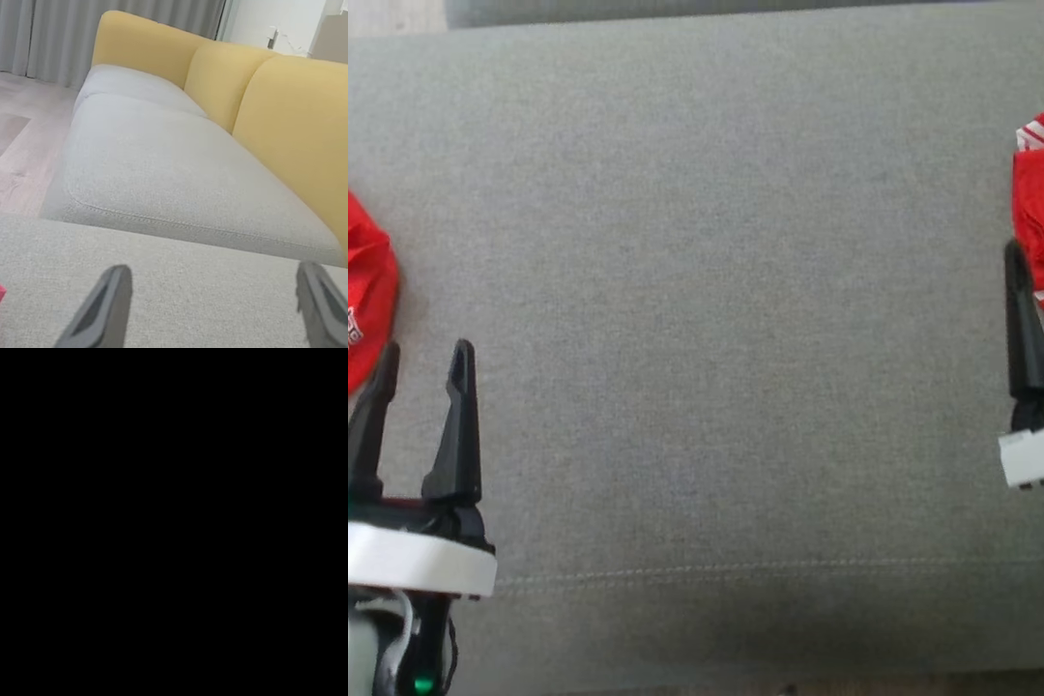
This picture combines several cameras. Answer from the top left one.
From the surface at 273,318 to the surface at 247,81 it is 1.48 metres.
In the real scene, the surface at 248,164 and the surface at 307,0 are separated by 1.32 metres, point to point.
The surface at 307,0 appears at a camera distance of 2.07 metres.
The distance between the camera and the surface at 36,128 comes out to 2.25 metres.
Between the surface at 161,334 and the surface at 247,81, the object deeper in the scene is the surface at 247,81.
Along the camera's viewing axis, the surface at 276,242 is 0.72 metres out.
